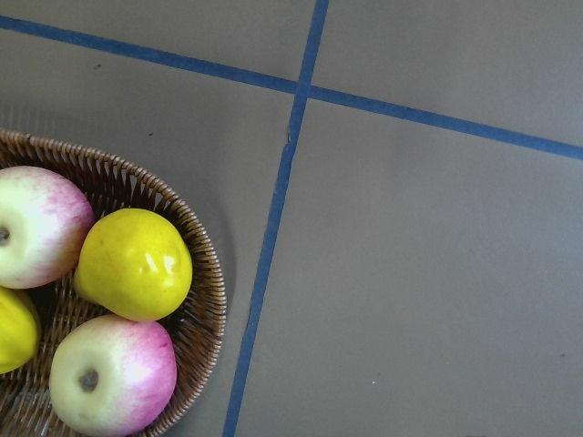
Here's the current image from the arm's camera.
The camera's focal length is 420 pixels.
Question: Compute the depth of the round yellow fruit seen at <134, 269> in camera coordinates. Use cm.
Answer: That's 26.1 centimetres.

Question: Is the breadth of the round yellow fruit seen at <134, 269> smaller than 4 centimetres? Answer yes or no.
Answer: no

